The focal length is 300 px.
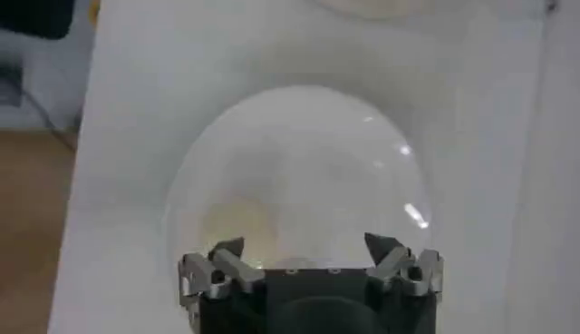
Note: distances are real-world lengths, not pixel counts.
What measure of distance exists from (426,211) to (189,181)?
0.289 metres

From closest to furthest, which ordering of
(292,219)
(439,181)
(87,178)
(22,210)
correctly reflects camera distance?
(87,178) < (292,219) < (439,181) < (22,210)

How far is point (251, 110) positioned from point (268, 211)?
11.1 cm

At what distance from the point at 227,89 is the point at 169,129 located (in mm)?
74

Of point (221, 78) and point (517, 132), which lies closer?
point (221, 78)

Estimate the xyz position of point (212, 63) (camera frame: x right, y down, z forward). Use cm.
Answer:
(-8.5, -11.4, 31.5)

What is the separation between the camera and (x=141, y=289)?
0.301m

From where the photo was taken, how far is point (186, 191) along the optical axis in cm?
30.4

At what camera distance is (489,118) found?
427mm

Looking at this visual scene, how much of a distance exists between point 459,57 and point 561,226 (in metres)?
0.265

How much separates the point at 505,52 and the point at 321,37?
0.287m

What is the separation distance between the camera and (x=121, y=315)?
11.67 inches

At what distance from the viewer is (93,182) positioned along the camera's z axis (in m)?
0.286

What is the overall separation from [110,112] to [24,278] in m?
0.886

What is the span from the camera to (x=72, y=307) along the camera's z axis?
28.4 centimetres

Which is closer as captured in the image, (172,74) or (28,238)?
(172,74)

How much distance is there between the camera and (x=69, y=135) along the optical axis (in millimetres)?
843

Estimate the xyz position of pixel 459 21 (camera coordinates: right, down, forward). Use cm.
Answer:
(22.8, -20.7, 40.7)

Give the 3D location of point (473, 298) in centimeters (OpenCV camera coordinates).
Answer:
(26.1, 18.1, 43.2)

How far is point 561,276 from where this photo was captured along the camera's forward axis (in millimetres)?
390

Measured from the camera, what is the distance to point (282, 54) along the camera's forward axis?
33.6cm

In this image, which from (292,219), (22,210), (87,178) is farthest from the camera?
(22,210)

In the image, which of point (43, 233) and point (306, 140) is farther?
point (43, 233)
